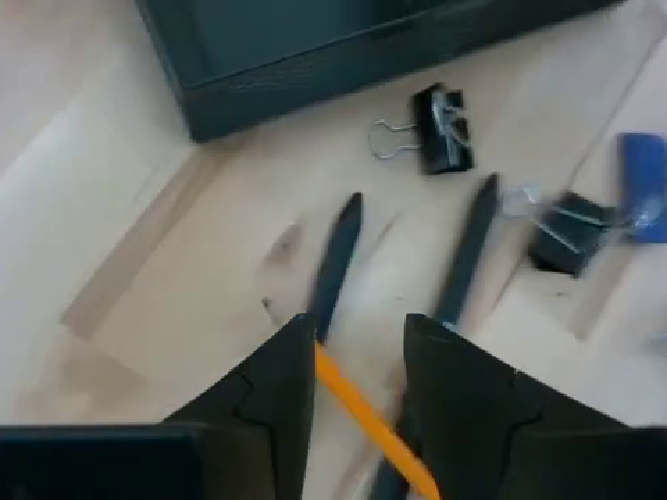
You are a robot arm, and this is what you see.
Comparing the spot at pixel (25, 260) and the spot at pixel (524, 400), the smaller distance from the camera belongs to the spot at pixel (524, 400).
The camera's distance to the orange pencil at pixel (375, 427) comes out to 6.1 inches.
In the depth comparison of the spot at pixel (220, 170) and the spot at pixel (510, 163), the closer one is the spot at pixel (220, 170).
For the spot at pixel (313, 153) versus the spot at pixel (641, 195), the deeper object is the spot at pixel (641, 195).
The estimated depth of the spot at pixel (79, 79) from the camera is 6.1 inches.
